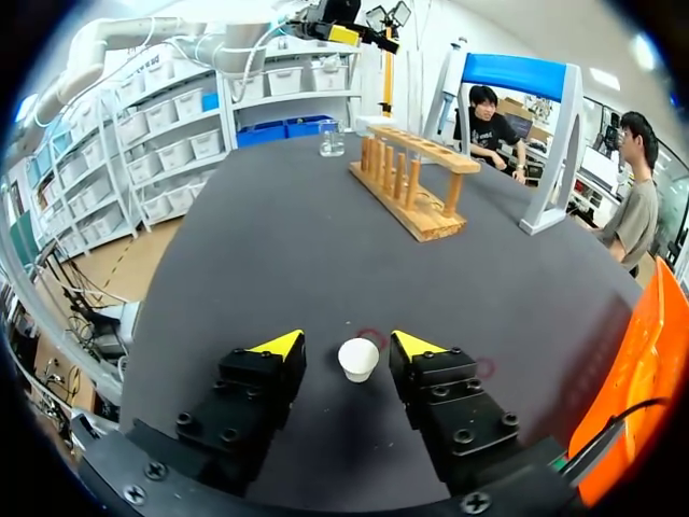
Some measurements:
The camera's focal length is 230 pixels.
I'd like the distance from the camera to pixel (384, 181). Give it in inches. 11.9in
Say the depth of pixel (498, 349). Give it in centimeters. 13.0cm
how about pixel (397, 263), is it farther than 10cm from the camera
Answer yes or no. Yes
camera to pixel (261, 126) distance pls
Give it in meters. 1.916m
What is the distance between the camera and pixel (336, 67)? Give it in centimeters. 137.7cm
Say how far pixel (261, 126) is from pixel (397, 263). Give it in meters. 2.324m
